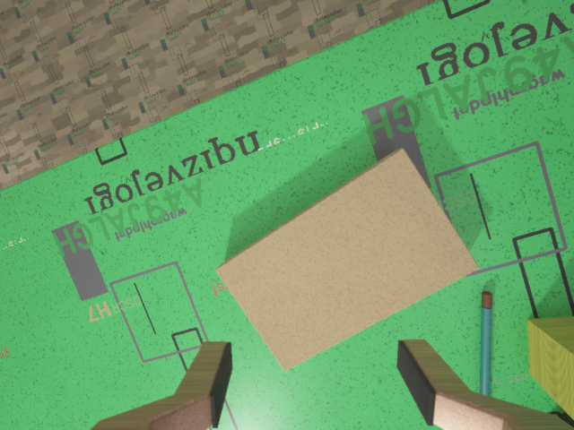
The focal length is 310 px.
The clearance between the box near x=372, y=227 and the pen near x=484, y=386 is 3 centimetres.
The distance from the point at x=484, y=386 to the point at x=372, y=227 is 17 centimetres.
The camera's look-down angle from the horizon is 78°.
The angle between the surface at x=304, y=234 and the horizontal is 0°.
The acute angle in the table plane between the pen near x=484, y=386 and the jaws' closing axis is 86°.
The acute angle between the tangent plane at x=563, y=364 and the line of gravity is 0°.
